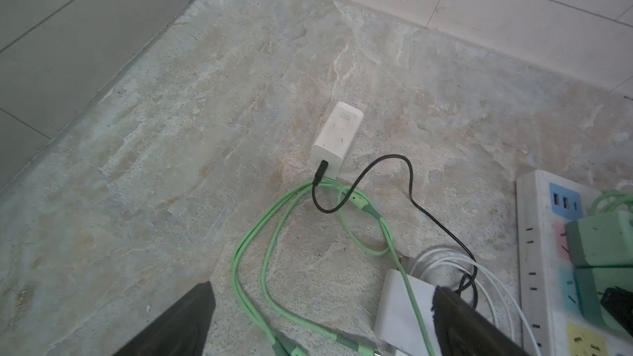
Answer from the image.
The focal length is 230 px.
Question: From the middle of the image, which direction, right or left, should a sideways sweep go so that it meets the white power strip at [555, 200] on its way to the border?
A) right
B) left
Answer: A

Question: Would a gripper moving from the white power strip to the white adapter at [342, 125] need to go leftward in the frame?
A) no
B) yes
Answer: B

